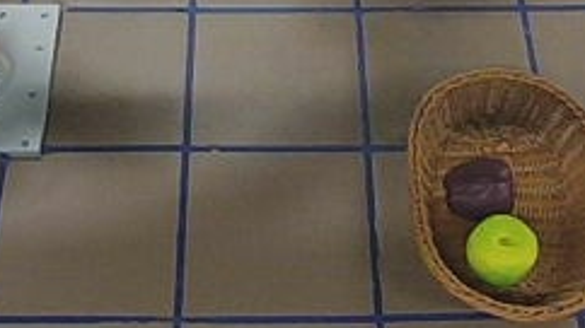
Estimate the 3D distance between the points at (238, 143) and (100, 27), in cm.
28.6
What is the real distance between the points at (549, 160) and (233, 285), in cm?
43.8
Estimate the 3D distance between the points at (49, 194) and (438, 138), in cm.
50.9
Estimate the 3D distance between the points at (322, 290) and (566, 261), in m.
0.297
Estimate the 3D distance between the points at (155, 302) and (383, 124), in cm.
38.7
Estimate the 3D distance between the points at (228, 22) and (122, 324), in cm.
47.8
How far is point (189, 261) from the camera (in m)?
1.101
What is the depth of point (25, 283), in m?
1.089
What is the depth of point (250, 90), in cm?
123.0
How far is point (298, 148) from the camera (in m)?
1.184
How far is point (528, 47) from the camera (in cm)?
126.2
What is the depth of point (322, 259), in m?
1.102
